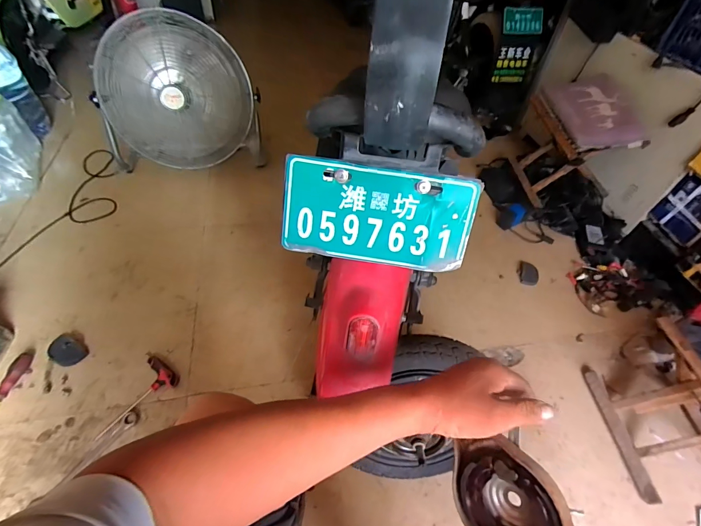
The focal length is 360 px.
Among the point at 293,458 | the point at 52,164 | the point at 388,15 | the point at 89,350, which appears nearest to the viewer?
the point at 388,15

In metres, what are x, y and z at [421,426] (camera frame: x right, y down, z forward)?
(0.066, 0.151, 0.333)

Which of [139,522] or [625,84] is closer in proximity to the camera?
[139,522]

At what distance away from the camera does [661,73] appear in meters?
1.137

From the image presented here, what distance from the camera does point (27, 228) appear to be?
50.61 inches

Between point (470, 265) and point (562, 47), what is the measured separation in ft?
3.471

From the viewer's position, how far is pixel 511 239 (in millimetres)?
1332

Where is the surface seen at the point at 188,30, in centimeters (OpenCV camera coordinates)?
(-55.7, -80.0, 126.2)

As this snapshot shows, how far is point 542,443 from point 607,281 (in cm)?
63.8

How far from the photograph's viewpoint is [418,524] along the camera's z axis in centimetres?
74.4

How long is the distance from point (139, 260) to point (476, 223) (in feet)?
3.856

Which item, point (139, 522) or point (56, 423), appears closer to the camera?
point (139, 522)

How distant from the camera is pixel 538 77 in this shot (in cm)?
170.8

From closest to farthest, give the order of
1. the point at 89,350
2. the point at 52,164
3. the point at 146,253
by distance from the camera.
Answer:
the point at 89,350, the point at 146,253, the point at 52,164

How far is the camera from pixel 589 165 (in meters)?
1.373

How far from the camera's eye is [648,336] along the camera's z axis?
1.083 meters

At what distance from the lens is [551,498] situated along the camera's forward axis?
32.5 cm

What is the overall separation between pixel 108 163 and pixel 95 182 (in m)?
0.136

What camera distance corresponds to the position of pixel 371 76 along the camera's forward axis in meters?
0.244

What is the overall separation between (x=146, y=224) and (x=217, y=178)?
0.321 m

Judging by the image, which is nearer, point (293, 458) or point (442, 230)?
point (293, 458)

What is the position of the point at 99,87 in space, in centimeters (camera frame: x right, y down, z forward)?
(-91.1, -63.7, 133.2)

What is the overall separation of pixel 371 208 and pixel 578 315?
1.060m
